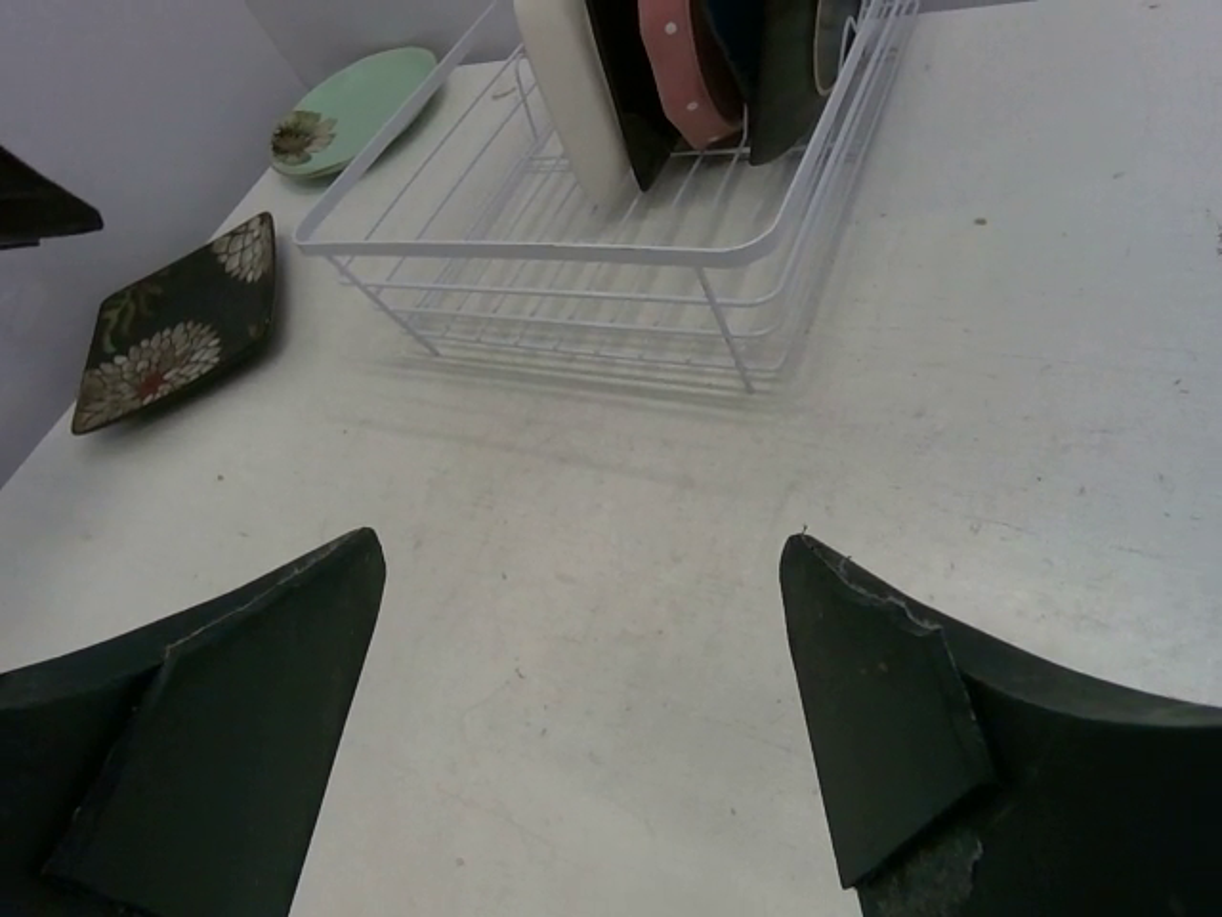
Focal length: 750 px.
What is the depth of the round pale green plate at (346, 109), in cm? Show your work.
Actual size ≈ 19.2 cm
Edges: (281, 172), (413, 48)
Size in pixels = √((413 − 281)² + (172 − 48)²) = 181 px
Depth = focal length × actual size / size in pixels = 750 × 19.2 / 181 = 79.6 cm
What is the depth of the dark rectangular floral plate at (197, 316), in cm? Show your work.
Actual size ≈ 19.4 cm
Edges: (81, 383), (275, 276)
Size in pixels = √((275 − 81)² + (383 − 276)²) = 222 px
Depth = focal length × actual size / size in pixels = 750 × 19.4 / 222 = 65.5 cm
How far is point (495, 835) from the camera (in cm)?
33.6
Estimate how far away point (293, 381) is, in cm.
57.4
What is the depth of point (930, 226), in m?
0.44
